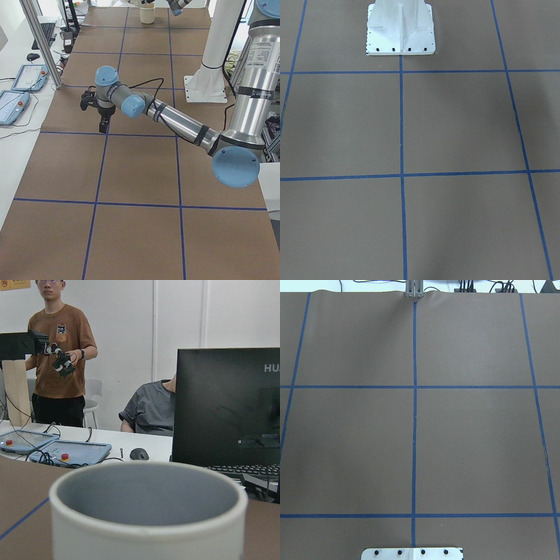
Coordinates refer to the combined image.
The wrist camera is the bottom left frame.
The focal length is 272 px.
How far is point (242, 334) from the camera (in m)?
2.263
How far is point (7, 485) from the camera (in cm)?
73.2
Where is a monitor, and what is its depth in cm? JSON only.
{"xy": [235, 412], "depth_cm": 70.6}
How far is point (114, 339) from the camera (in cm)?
265.1
